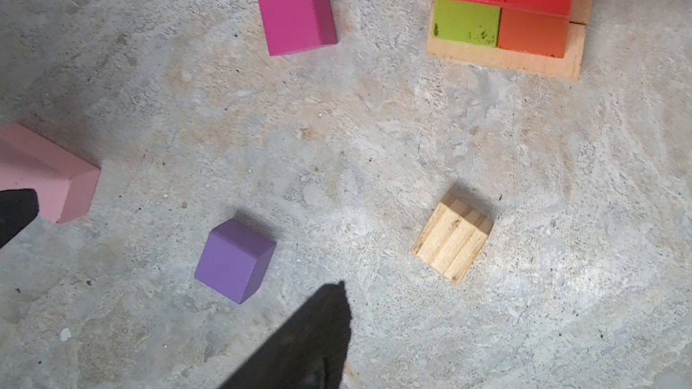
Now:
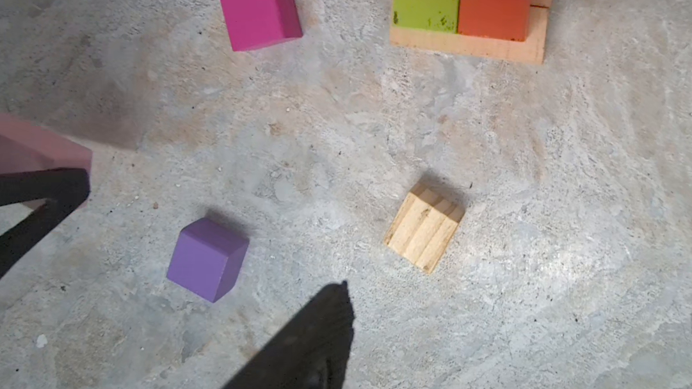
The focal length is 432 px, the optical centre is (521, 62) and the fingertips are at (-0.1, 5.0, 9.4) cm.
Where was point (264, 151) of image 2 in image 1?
[295, 155]
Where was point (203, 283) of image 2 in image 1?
[229, 283]
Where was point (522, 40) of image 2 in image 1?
[560, 57]
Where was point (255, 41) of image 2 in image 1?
[292, 46]
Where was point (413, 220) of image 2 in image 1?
[443, 230]
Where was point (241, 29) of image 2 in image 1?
[279, 34]
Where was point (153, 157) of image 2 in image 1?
[184, 157]
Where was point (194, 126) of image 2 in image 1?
[226, 127]
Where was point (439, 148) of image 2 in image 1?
[470, 159]
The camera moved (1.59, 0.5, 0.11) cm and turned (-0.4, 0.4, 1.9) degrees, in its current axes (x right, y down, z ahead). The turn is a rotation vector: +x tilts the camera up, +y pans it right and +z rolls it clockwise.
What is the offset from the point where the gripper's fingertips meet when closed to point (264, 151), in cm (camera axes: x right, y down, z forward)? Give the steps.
Match in image 1: (295, 155)
Lens distortion: small
Corrected for the turn = (295, 155) rotated by (0.4, -0.4, -1.9) degrees = (295, 160)
Shift in x = 295 - 264 = 31 px
Pixels from centre = 295 - 521 = -226 px
Depth = (focal length * move right - pixels from centre * move ahead) / shift = (432 * 1.59 - (-226) * 0.11) / 31 = (686.88 - (-24.86)) / 31 = 711.74 / 31 = 23.0 cm
Right of the camera: about -13.6 cm
Down from the camera: about 4.3 cm
Offset = (right, down, depth) - fingertips = (-13.6, 4.3, 23.0) - (-0.1, 5.0, 9.4) = (-13.5, -0.7, 13.6) cm
Between the fingers? no
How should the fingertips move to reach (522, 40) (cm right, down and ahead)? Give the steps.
Match in image 1: (560, 57)
Lens distortion: small
Corrected for the turn = (560, 57) rotated by (0.4, -0.4, -1.9) degrees = (557, 53)
Shift in x = 557 - 522 = 35 px
Pixels from centre = 557 - 521 = 36 px
Depth = (focal length * move right - pixels from centre * move ahead) / shift = (432 * 1.59 - 36 * 0.11) / 35 = (686.88 - 3.96) / 35 = 682.92 / 35 = 19.5 cm
Right of the camera = (x - centre x) * depth / focal length = (522 - 521) * 19.5 / 432 = 0.0 cm
Down from the camera = (y - centre y) * depth / focal length = (40 - 62) * 19.5 / 432 = -1.0 cm
Offset = (right, down, depth) - fingertips = (0.0, -1.0, 19.5) - (-0.1, 5.0, 9.4) = (0.1, -6.0, 10.1) cm
Between the fingers? no
